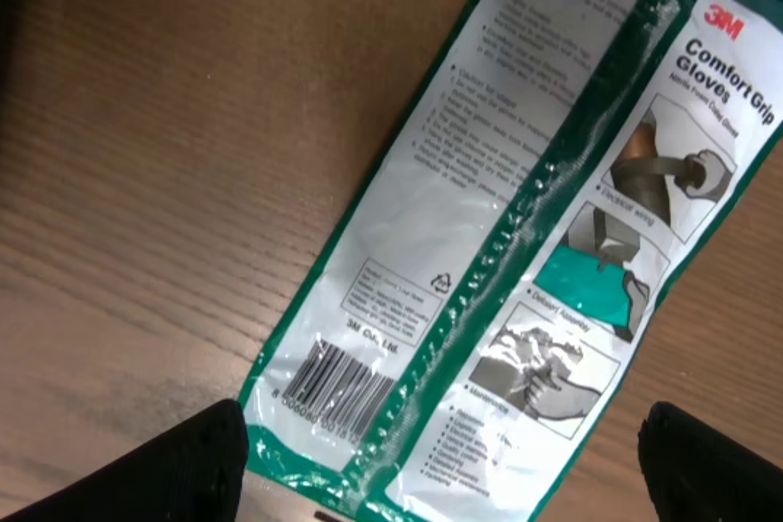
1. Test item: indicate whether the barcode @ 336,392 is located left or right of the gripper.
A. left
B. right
A. left
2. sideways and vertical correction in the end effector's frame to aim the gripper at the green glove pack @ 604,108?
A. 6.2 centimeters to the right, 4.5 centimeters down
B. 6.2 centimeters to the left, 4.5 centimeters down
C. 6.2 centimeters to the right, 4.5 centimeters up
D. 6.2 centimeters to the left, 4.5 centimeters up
C. 6.2 centimeters to the right, 4.5 centimeters up
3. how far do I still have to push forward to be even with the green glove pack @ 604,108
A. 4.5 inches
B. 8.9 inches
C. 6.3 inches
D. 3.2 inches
A. 4.5 inches
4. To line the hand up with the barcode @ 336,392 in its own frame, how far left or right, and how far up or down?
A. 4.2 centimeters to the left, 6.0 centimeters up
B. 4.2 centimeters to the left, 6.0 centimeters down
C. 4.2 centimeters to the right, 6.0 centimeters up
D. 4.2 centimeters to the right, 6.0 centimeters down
B. 4.2 centimeters to the left, 6.0 centimeters down
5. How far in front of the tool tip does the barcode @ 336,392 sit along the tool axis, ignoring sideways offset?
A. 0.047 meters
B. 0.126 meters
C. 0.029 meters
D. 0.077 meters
D. 0.077 meters
